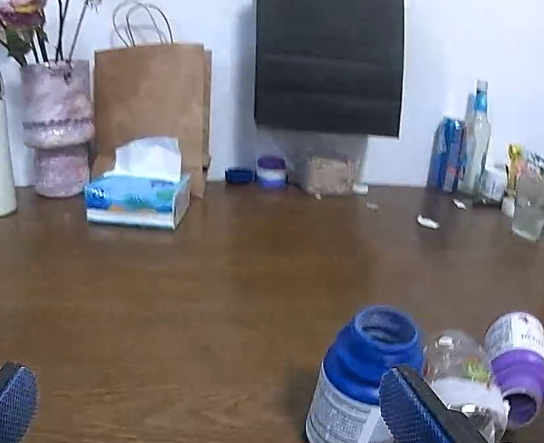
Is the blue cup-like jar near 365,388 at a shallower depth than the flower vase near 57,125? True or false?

true

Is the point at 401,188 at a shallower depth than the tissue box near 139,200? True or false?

false

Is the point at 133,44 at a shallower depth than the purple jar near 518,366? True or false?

false

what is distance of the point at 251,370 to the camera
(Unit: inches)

12.6in

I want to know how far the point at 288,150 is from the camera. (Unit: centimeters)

82.4cm

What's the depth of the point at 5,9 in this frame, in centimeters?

43.5cm

